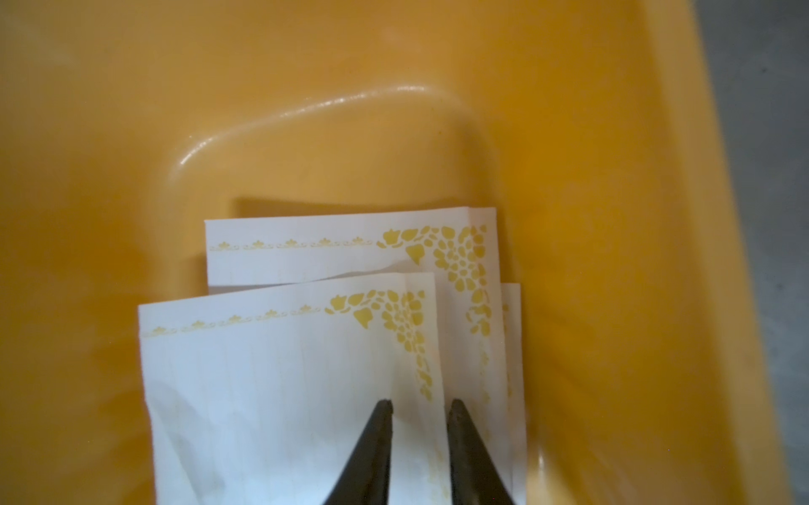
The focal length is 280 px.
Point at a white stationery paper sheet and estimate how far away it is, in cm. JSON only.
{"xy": [271, 367], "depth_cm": 9.3}
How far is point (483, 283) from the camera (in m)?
0.09
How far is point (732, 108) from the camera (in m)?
0.10
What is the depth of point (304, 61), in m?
0.09
